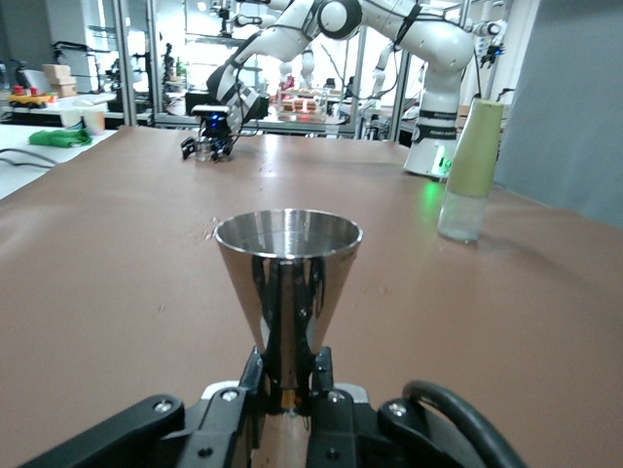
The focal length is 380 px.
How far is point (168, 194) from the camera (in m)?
0.77
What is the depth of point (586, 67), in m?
1.48
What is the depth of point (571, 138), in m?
1.55
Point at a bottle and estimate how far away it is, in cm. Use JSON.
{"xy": [470, 179], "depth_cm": 61.8}
